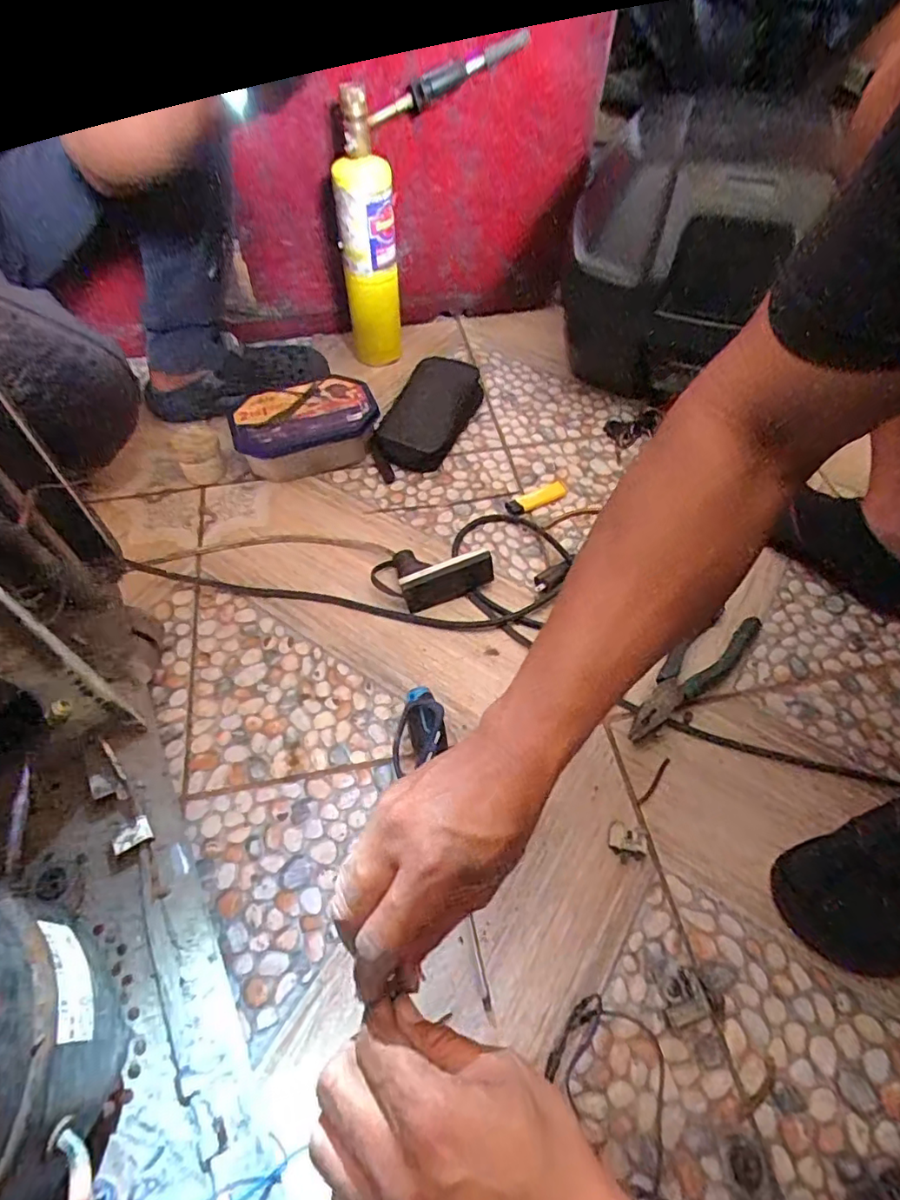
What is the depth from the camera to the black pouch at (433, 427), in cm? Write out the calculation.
Opposite edges: (465, 362), (386, 482)
Real size parallel to the image plane ~ 19.6 cm
Size in the image = sqrt((465 - 386)**2 + (482 - 362)**2) = 144 px
Focal length ~ 570 px
Depth = focal length * real size / size in the image = 570 * 19.6 / 144 = 77.6 cm
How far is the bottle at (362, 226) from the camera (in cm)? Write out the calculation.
Opposite edges: (351, 84), (383, 367)
Real size parallel to the image plane ~ 37.7 cm
Size in the image = sqrt((383 - 351)**2 + (367 - 84)**2) = 285 px
Depth = focal length * real size / size in the image = 570 * 37.7 / 285 = 75.4 cm
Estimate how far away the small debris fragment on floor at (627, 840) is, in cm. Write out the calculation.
Opposite edges: (607, 841), (646, 841)
Real size parallel to the image plane ~ 3.4 cm
Size in the image = 646 - 607 = 39 px
Depth = focal length * real size / size in the image = 570 * 3.4 / 39 = 49.7 cm
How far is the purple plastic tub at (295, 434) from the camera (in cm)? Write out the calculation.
Opposite edges: (234, 448), (379, 410)
Real size parallel to the image plane ~ 19.4 cm
Size in the image = sqrt((379 - 234)**2 + (448 - 410)**2) = 150 px
Depth = focal length * real size / size in the image = 570 * 19.4 / 150 = 73.7 cm
